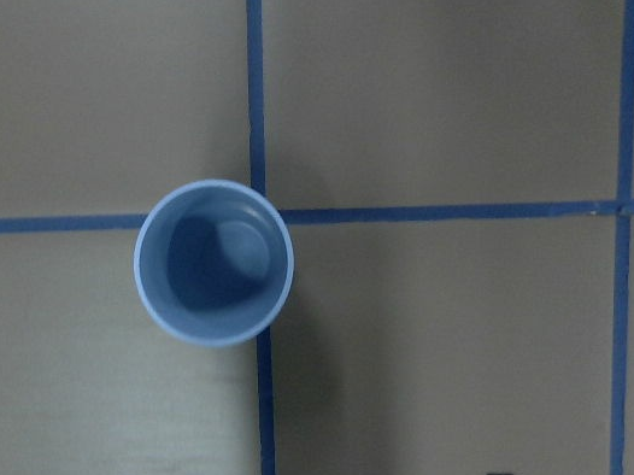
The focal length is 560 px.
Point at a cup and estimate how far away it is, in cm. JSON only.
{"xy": [212, 251], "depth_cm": 38.7}
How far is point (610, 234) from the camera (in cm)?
38.4
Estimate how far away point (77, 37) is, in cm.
36.8
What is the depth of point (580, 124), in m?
0.374
